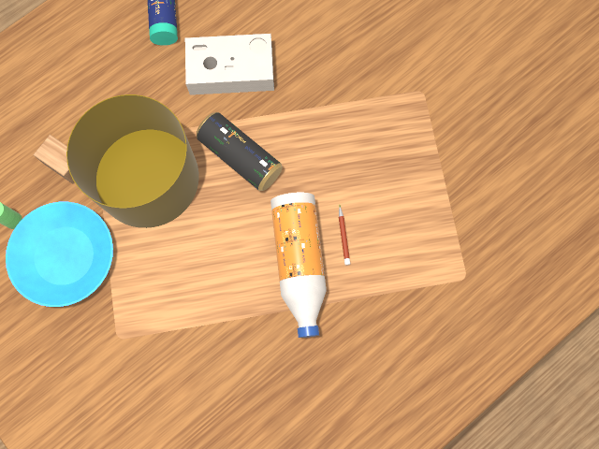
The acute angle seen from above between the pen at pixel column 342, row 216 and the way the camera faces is 6 degrees.
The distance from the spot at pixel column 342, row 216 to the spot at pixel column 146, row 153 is 31.8 centimeters.
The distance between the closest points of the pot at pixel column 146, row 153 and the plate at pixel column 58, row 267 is 1.2 centimeters.
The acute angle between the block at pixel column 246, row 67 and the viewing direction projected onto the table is 88 degrees.
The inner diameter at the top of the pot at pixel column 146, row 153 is 16.1 centimeters.
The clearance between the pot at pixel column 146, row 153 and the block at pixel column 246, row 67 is 7.1 centimeters.
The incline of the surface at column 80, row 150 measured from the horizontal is 89 degrees.
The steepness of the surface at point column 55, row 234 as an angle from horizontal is 1 degree.
